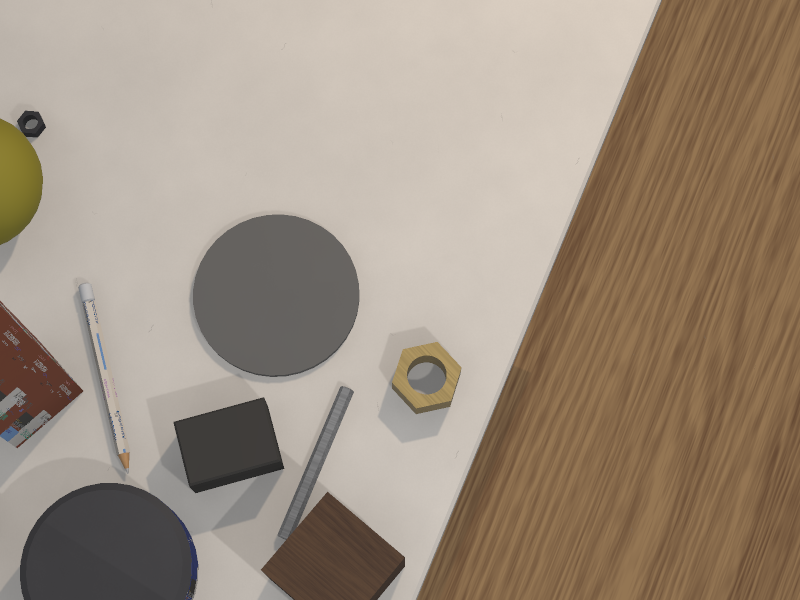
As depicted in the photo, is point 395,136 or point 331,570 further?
point 395,136

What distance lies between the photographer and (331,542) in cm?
77.2

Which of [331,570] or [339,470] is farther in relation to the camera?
[339,470]

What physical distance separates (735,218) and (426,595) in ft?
1.625

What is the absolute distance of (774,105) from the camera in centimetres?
166.1

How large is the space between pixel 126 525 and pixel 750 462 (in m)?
0.915

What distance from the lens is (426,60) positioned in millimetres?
889

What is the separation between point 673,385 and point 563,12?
2.477 ft

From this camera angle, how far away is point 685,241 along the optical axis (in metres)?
1.624

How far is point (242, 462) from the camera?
0.804 metres

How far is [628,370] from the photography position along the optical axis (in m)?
1.590

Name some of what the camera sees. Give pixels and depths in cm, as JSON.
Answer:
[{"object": "pencil", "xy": [105, 374], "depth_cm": 83.7}, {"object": "nut", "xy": [427, 356], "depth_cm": 83.1}]

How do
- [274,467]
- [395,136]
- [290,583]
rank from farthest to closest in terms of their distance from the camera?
1. [395,136]
2. [274,467]
3. [290,583]

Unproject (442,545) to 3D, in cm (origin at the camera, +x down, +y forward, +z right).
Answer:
(23.8, 154.7, 4.1)

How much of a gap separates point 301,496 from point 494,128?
0.750 feet

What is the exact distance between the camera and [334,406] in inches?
32.81

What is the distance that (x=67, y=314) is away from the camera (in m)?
0.853

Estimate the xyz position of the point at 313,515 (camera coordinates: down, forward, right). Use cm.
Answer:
(10.5, 77.6, -4.2)
